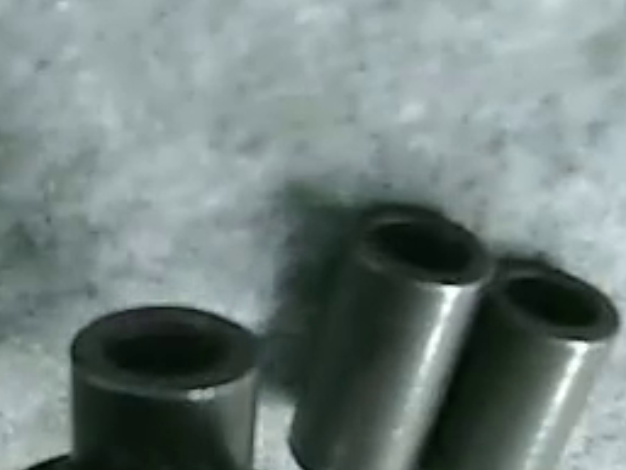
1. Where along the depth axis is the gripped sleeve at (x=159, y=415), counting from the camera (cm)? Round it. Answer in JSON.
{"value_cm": 10}
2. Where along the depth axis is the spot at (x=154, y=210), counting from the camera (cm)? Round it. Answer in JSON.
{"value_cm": 13}
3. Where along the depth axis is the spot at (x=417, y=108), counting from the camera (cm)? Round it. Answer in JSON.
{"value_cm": 13}
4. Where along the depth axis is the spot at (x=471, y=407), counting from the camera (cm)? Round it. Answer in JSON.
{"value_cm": 14}
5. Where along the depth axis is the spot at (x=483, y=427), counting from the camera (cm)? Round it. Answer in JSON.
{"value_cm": 14}
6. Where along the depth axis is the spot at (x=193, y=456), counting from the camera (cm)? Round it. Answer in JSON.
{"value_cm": 10}
